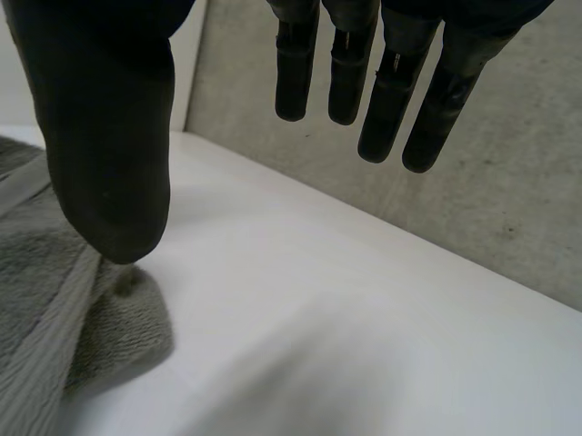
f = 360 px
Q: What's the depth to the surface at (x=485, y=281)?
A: The depth of the surface at (x=485, y=281) is 56.2 cm.
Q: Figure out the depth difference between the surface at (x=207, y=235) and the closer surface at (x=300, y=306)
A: In this image, the surface at (x=207, y=235) is behind the surface at (x=300, y=306) by roughly 7.4 cm.
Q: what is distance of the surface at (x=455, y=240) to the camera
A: The surface at (x=455, y=240) lies at roughly 64.0 cm from the camera.
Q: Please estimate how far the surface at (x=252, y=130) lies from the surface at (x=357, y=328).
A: The distance of the surface at (x=252, y=130) from the surface at (x=357, y=328) is about 60.0 cm.
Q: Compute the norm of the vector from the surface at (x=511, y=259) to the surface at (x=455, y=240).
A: distance from the surface at (x=511, y=259) to the surface at (x=455, y=240) is roughly 9.2 cm
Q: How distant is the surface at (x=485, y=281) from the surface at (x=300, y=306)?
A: Straight-line distance, the surface at (x=300, y=306) to the surface at (x=485, y=281): 35.9 cm.
